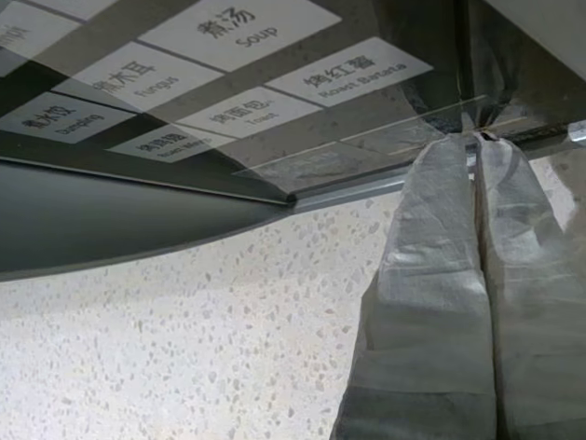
Is point column 333, row 300 more in the foreground than point column 583, row 8? Return a boolean.

false

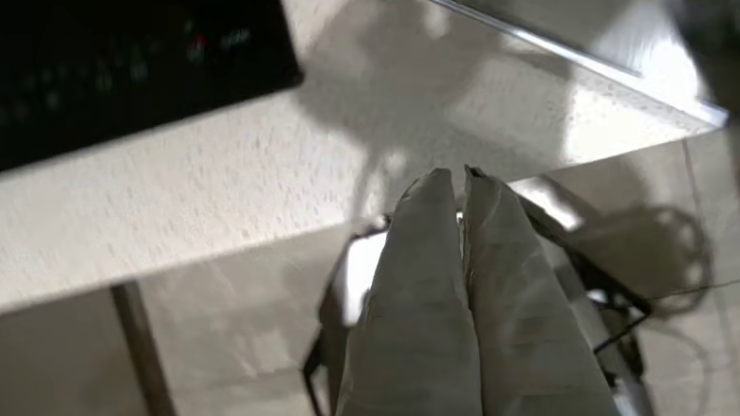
Is point column 137, row 85 more in the foreground than point column 730, row 70? Return a boolean.

false

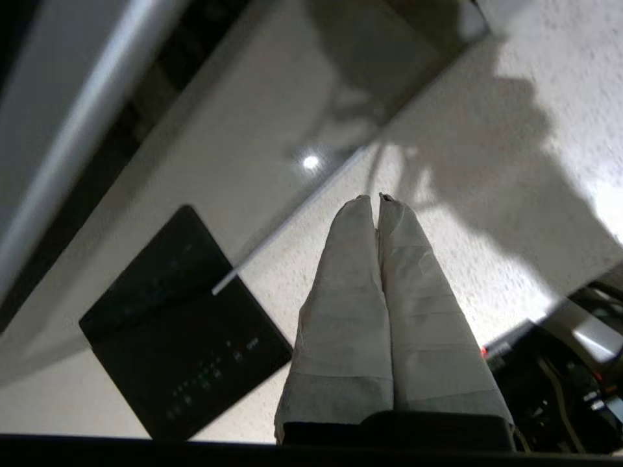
Is point column 343, row 119 more in the foreground than point column 590, row 56? Return a boolean.

false

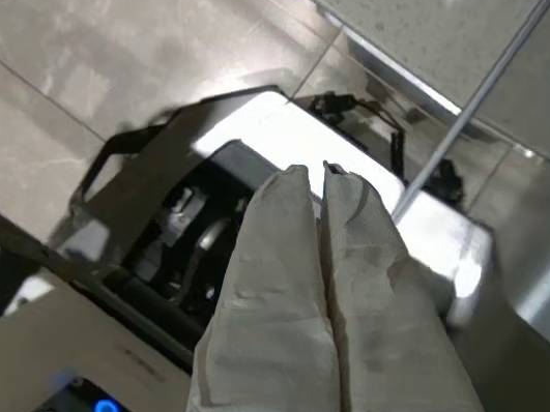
Is point column 505, row 6 more in the foreground than point column 35, row 130? Return a boolean.

true

